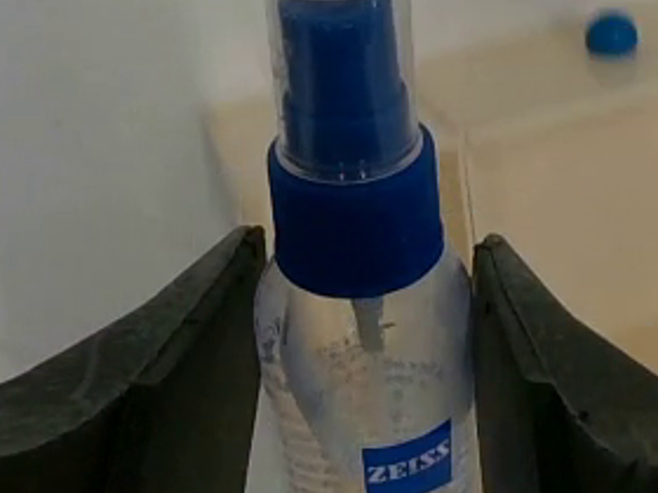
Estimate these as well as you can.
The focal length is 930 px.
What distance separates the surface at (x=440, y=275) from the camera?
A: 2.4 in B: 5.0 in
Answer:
B
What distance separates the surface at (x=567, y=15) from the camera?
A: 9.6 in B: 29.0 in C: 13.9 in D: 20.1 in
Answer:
C
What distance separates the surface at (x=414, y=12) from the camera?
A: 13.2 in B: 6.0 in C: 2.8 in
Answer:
A
